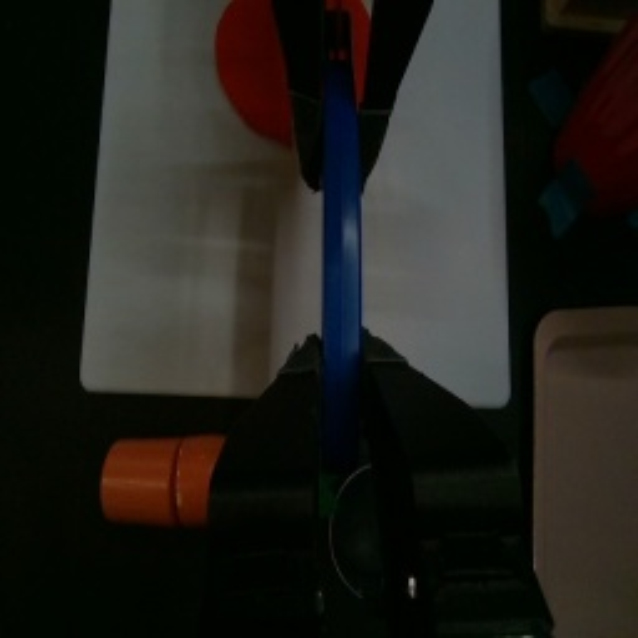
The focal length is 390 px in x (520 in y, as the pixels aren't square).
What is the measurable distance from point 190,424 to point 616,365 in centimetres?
25.6

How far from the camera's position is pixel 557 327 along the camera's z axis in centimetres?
22.7

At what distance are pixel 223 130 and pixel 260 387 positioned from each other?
0.120 meters

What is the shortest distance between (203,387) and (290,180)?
10.6 centimetres

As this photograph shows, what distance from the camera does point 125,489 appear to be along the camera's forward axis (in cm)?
19.5

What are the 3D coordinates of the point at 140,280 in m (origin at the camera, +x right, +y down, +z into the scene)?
(-0.105, -0.016, 0.226)

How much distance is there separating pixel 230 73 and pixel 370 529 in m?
0.216

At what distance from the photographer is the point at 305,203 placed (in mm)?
239

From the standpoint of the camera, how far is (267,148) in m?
0.241

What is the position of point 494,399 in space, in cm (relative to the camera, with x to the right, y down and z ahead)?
(10.2, 3.6, 22.9)

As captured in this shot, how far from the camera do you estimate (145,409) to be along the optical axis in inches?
8.72

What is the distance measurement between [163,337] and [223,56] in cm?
13.1

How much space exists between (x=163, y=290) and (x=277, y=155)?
92 mm

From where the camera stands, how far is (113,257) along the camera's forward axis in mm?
227

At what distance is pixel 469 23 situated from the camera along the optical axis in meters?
0.256

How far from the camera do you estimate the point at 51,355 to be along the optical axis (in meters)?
0.222

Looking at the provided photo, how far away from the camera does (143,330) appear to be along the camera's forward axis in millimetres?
223

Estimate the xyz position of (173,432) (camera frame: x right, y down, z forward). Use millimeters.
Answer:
(-84, 49, 222)
